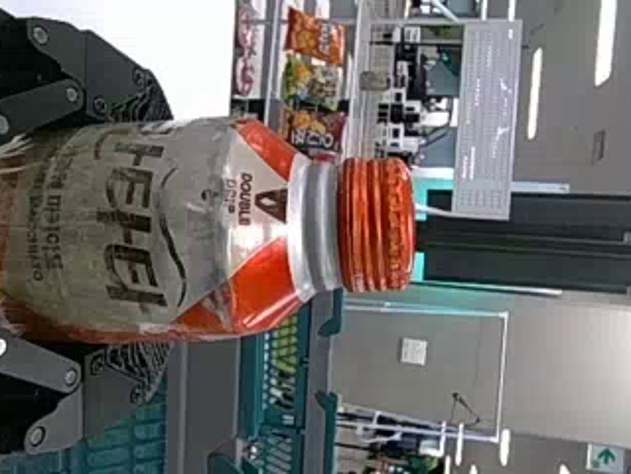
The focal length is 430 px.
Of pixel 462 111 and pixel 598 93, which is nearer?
pixel 462 111

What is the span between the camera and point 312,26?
1.517 m

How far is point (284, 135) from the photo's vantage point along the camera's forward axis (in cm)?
153.1

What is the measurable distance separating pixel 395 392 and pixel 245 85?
1.691m

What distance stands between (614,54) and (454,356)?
3380mm

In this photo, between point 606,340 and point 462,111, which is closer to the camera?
point 462,111

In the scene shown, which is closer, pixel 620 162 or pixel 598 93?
pixel 620 162

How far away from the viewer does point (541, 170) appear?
486.2 centimetres

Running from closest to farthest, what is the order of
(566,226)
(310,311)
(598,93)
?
(310,311) < (566,226) < (598,93)

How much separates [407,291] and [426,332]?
239mm

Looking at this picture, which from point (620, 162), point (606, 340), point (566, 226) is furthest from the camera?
point (620, 162)

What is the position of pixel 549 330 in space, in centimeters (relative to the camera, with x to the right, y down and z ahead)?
(116.4, 46.7, 207.0)

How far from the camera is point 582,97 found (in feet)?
13.640

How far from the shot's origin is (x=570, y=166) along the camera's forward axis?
4144mm

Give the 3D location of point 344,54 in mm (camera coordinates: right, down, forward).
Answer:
(107, -679, 1578)

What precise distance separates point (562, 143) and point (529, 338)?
3189 mm

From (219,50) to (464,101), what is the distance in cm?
102.8

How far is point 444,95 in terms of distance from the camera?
8.699 m

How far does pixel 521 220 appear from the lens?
4.762 feet

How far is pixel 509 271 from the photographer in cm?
149.0

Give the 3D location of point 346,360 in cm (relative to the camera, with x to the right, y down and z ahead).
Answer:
(17.0, 67.6, 234.0)

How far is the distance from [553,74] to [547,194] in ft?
14.739

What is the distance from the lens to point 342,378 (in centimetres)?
234.7
